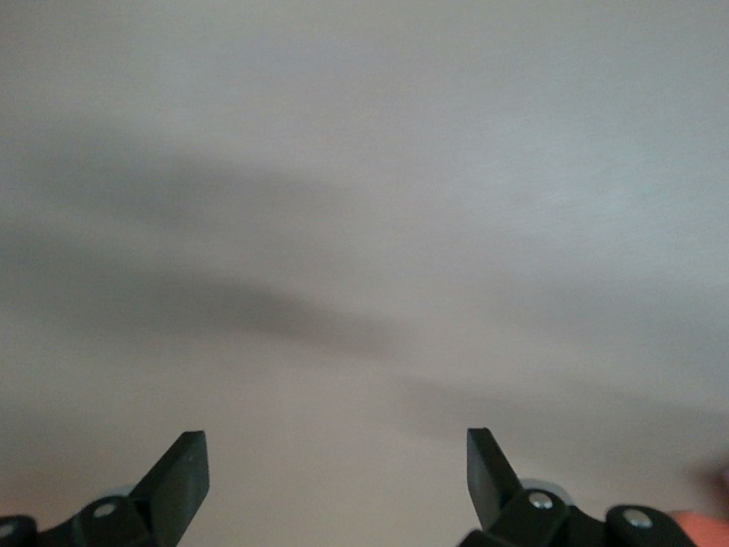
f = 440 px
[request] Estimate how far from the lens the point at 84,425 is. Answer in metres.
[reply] 0.305 m or so.
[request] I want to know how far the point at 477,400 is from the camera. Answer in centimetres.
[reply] It's roughly 29.3 cm from the lens.
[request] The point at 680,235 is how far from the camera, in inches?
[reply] It's roughly 10.5 in from the lens.
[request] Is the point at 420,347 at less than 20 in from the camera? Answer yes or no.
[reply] Yes
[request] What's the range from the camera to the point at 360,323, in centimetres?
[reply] Looks like 28.5 cm.
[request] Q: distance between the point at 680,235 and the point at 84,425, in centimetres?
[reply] 41.1 cm
